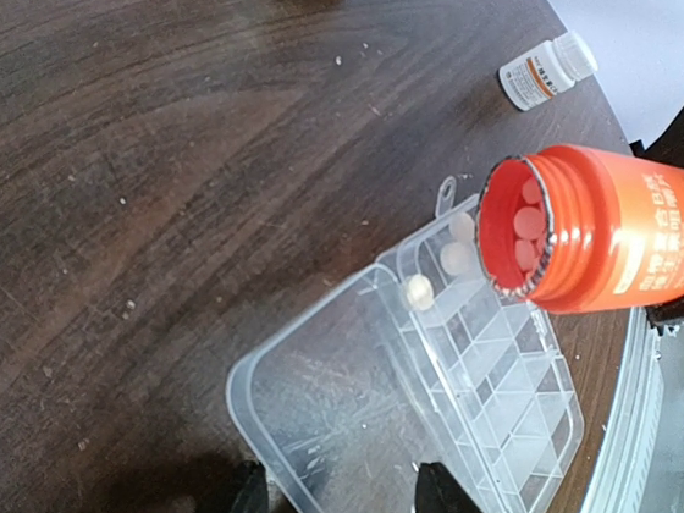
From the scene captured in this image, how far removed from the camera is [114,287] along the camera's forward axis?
87mm

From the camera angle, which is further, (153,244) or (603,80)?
(603,80)

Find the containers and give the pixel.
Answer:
(511, 381)

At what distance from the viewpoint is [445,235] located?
14.3 centimetres

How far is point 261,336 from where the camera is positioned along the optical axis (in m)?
0.11

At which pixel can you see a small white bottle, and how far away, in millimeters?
(547, 71), 206 millimeters

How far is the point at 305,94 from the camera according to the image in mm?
135

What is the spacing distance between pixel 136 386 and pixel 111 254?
0.104 feet

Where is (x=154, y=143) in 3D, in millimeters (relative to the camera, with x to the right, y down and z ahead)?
(-50, -31, 100)

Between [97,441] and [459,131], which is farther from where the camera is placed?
[459,131]

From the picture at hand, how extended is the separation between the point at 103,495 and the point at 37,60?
0.372 feet

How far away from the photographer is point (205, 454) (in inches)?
3.51

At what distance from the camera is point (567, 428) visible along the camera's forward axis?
0.570 feet

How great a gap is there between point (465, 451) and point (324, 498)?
0.06m

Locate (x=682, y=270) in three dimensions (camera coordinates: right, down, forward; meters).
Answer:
(0.109, 0.003, 0.101)

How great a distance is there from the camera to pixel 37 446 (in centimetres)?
6.7

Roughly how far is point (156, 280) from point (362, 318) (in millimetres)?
61

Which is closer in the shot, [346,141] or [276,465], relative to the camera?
[276,465]

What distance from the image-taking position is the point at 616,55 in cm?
43.2
